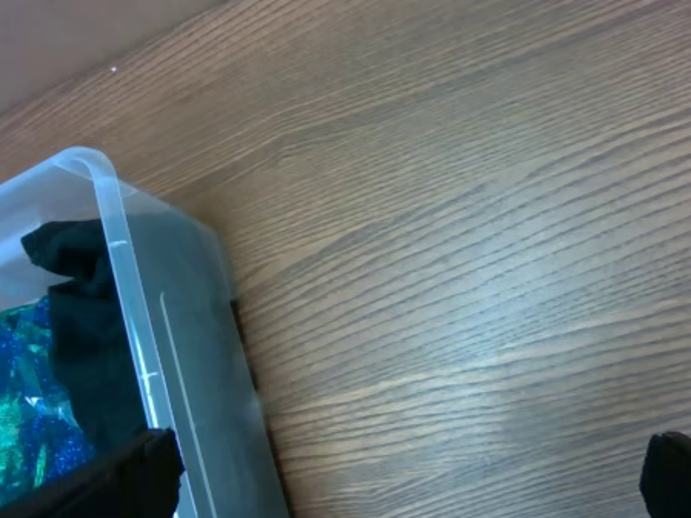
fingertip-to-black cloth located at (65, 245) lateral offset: left: 23.6cm
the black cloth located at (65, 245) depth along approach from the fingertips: 24.0cm
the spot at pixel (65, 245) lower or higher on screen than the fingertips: higher
